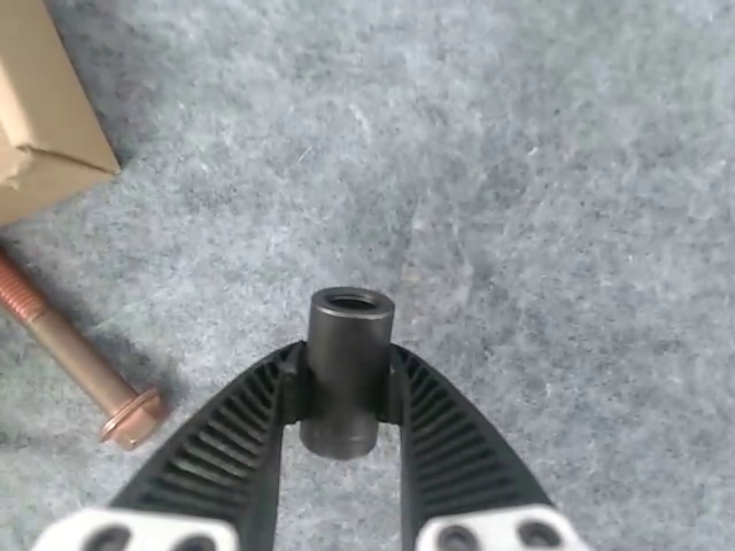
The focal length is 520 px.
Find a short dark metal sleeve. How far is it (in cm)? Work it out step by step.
Location: (350, 320)
Edges: (338, 458), (354, 288)
Size in pixels = sqrt((354 - 338)^2 + (458 - 288)^2) = 171 px
Real size ≈ 4.0 cm
Distance from the camera = focal length * real size / size in pixels = 520 * 4.0 / 171 = 12.2 cm
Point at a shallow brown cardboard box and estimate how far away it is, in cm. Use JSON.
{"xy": [54, 149], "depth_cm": 12.6}
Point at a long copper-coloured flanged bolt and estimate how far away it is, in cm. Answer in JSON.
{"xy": [136, 413], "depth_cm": 14.7}
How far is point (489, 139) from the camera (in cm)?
14.7
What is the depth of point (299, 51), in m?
0.147
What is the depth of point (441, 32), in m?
0.144
